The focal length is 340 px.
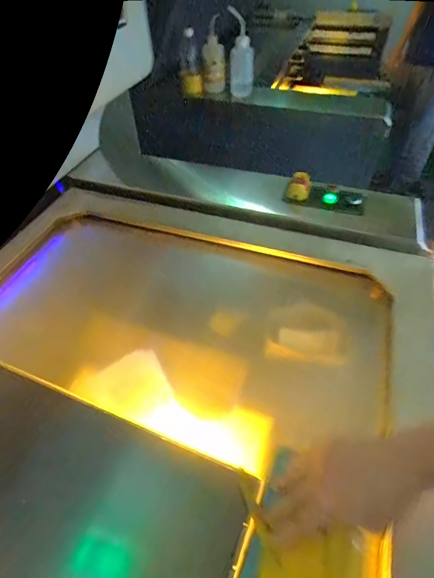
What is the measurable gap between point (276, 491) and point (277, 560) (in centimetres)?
7.0

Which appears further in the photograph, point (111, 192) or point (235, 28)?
point (235, 28)

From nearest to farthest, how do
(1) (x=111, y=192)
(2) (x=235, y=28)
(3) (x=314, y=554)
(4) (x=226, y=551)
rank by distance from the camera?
1. (3) (x=314, y=554)
2. (4) (x=226, y=551)
3. (1) (x=111, y=192)
4. (2) (x=235, y=28)

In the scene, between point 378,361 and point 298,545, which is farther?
point 378,361

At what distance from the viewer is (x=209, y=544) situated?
58.5 centimetres

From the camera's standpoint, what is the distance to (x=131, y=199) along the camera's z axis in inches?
32.40

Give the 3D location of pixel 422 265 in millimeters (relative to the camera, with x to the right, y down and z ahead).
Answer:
(421, -48, 685)

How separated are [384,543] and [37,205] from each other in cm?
94.5

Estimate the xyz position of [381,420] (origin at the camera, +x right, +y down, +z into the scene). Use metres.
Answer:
(0.282, 0.226, 0.574)

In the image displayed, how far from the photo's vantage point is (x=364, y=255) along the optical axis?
0.714m

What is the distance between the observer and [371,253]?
2.312 ft

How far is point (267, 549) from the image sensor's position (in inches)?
14.02

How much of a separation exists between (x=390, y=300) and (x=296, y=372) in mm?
331

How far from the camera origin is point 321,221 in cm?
85.2

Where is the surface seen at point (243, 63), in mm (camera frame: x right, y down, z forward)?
(90, -776, 1152)

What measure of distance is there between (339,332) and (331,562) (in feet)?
1.686

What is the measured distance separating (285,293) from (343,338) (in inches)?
6.91

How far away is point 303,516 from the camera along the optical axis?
0.359m

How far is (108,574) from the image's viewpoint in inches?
21.25

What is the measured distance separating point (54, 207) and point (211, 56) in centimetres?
75.3

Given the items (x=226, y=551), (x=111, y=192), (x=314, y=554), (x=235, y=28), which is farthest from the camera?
(x=235, y=28)

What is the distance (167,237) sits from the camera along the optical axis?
2.646 ft

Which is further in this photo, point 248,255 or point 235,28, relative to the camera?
point 235,28
